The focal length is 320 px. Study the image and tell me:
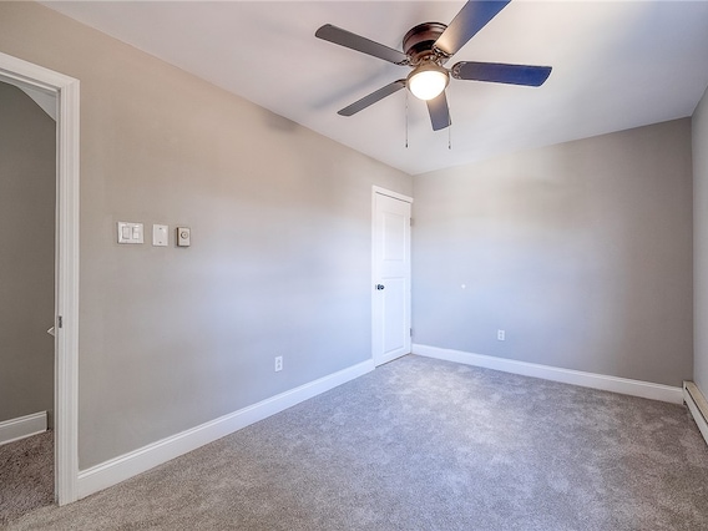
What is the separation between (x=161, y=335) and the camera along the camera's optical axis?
79.5 inches

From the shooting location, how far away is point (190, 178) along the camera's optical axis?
215 centimetres

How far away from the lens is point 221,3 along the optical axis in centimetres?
156

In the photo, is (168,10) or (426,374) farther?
(426,374)

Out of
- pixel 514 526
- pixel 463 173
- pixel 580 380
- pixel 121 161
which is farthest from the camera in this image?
pixel 463 173

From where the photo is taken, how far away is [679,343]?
2548mm

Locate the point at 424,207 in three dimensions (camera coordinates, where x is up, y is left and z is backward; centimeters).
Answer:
(77, -96, -419)

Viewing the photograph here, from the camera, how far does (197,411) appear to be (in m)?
2.18

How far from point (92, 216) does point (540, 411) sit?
3323mm

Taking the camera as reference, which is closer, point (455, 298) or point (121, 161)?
point (121, 161)

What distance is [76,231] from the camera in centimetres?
171

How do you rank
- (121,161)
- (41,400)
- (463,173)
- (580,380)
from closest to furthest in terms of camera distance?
(121,161), (41,400), (580,380), (463,173)

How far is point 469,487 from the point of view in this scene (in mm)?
1666

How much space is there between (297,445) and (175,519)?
0.75 metres

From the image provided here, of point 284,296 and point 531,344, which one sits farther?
point 531,344

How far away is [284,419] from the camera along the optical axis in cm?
251

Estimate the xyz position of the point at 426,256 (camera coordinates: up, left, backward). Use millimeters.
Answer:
(124, -982, -4148)

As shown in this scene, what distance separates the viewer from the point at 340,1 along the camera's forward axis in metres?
1.52

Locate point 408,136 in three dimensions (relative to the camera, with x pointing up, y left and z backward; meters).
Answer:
(1.23, -0.53, -3.00)

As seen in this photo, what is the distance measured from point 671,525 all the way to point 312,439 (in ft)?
6.31

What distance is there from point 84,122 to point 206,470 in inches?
80.1

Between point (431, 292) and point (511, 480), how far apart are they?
2527 mm

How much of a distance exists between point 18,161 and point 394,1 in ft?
8.79
